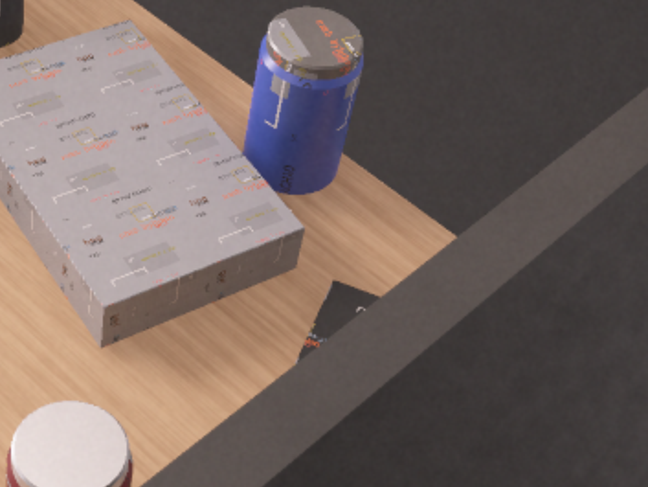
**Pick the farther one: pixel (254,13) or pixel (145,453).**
Comparing pixel (145,453) and pixel (254,13), the more distant object is pixel (254,13).

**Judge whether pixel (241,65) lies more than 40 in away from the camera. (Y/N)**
Y.

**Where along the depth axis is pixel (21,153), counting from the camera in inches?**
The depth of pixel (21,153) is 45.8 in.

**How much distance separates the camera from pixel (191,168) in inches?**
The estimated depth of pixel (191,168) from the camera is 46.6 in.

